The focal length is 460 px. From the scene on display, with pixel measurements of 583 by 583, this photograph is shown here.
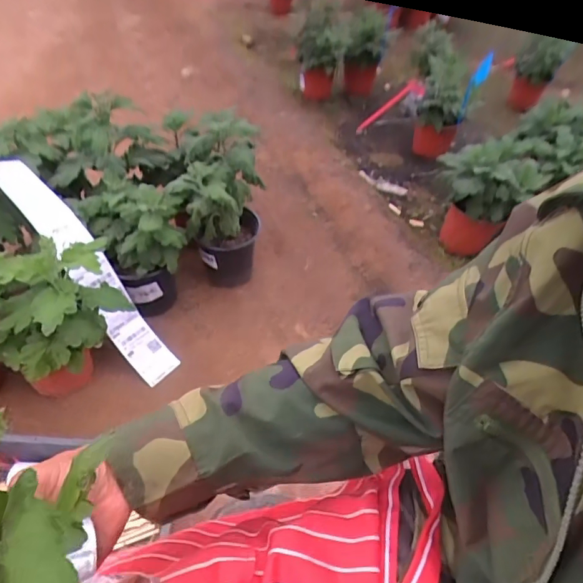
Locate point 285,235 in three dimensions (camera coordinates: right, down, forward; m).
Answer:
(-0.016, -0.155, 1.276)

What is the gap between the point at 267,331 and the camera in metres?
1.073

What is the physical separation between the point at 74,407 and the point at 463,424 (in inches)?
31.88

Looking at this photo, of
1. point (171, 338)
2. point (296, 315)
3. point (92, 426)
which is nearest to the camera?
point (92, 426)

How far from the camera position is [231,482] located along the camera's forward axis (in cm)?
38.3

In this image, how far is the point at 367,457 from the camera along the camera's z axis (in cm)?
42.6

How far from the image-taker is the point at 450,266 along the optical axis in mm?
1124

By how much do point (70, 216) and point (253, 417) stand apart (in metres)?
0.759

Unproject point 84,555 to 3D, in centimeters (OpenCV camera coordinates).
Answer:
(-14.0, 17.8, 31.1)

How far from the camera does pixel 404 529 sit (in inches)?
15.80

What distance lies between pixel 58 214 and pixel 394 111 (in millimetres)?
1227

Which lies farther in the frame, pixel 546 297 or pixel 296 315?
pixel 296 315

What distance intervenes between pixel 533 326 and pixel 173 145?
1144 mm

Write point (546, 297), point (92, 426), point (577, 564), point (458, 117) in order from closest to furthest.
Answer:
1. point (577, 564)
2. point (546, 297)
3. point (92, 426)
4. point (458, 117)

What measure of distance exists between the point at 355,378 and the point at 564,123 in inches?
44.75

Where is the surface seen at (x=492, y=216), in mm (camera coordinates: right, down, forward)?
(463, -173, 1058)

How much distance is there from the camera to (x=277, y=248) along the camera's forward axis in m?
1.243

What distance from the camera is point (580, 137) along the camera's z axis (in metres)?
1.155

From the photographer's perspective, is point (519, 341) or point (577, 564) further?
point (519, 341)

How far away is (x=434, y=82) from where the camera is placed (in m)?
1.274

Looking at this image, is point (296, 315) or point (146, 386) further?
point (296, 315)

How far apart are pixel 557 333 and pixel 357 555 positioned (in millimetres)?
244

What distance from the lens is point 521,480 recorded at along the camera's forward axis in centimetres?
31.0
